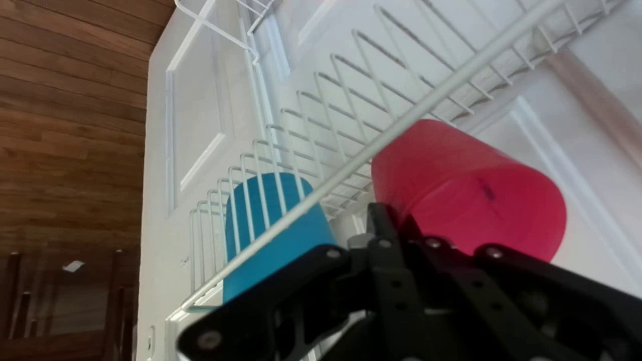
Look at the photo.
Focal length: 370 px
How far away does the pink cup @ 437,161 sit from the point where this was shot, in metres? It's 0.152 m away.
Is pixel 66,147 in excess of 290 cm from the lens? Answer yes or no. no
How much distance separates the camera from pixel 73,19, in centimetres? I'd say 88.0 cm.
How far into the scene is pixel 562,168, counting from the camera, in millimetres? Estimated at 192 mm.
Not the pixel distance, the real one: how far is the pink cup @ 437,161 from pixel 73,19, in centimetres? Somewhere around 104.6 cm.
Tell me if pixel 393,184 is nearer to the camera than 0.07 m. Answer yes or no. no
